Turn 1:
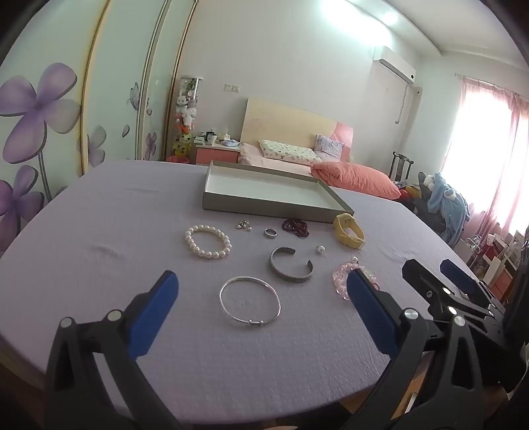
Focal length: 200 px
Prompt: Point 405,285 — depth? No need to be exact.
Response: 0.3 meters

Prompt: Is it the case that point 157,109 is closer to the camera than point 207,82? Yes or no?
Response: Yes

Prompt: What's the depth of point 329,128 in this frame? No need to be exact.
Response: 2.4 meters

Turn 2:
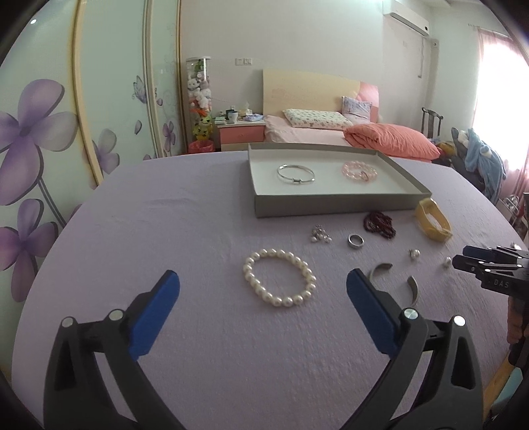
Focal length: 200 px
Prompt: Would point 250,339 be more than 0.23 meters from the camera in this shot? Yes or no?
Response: No

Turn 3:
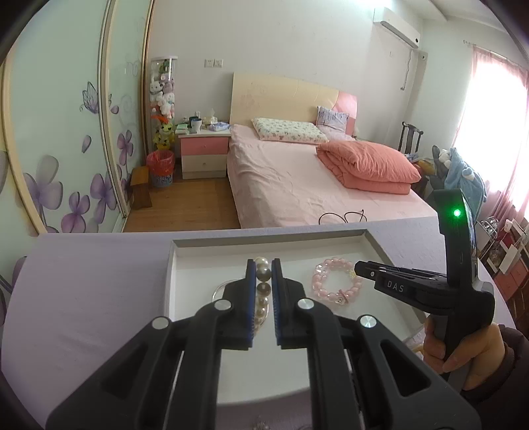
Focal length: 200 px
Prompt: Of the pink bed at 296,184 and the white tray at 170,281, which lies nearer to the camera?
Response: The white tray

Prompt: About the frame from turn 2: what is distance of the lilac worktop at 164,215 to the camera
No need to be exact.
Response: 0.3 meters

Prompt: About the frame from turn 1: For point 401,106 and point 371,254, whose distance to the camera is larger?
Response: Point 401,106

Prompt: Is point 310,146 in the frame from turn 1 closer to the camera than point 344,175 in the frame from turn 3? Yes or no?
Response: No

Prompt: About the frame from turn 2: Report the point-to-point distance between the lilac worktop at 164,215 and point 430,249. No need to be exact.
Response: 0.4 meters

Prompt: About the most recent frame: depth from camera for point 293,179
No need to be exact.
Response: 1.2 meters

